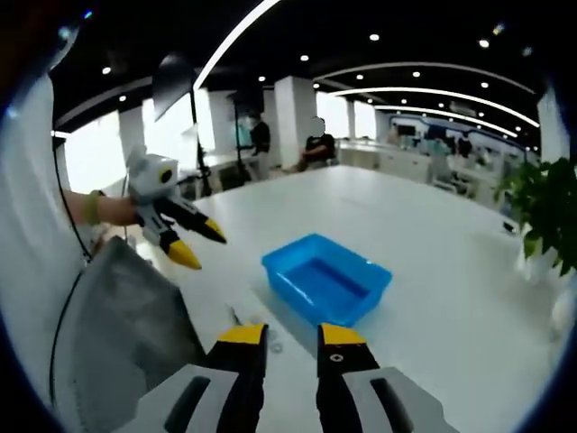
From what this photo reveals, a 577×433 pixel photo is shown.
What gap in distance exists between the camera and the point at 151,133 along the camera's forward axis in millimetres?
2860

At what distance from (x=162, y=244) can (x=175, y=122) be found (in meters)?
4.390

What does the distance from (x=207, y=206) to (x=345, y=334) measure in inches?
29.01

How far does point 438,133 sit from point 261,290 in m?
5.822

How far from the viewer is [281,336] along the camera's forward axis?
0.227 metres

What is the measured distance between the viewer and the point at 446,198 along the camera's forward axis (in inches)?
26.12

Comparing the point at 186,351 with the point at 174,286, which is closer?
the point at 186,351

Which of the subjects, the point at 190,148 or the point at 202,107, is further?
the point at 202,107

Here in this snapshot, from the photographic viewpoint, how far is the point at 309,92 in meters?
3.386

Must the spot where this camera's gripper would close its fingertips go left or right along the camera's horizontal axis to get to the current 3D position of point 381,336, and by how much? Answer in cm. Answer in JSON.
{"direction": "right", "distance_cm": 12.0}

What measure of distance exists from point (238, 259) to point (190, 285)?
11.6 cm

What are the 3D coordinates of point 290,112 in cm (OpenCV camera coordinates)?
(0.6, -253.4, 347.9)

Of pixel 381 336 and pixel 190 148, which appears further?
pixel 190 148

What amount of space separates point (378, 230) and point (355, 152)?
128.04 inches

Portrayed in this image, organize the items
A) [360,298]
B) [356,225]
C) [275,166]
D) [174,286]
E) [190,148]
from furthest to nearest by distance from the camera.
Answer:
[275,166] → [190,148] → [356,225] → [174,286] → [360,298]

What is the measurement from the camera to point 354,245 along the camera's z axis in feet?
1.331

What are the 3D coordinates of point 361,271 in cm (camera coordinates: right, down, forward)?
(11.2, 6.4, 28.3)

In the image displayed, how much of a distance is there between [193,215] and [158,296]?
0.152 metres

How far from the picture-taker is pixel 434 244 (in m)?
0.376

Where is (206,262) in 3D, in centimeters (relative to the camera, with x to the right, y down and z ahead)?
(-18.3, 6.7, 38.5)

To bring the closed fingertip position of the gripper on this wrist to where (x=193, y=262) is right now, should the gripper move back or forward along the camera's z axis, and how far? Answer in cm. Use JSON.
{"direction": "forward", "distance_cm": 9.0}

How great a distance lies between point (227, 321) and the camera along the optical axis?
25.0 centimetres

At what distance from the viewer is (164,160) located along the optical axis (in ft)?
0.718

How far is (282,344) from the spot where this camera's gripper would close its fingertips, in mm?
125

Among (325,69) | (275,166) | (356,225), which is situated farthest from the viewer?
(275,166)

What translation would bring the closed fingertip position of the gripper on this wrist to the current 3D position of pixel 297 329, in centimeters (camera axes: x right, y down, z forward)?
(0.6, 7.2, 11.1)

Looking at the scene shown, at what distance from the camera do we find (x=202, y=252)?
42.0 centimetres
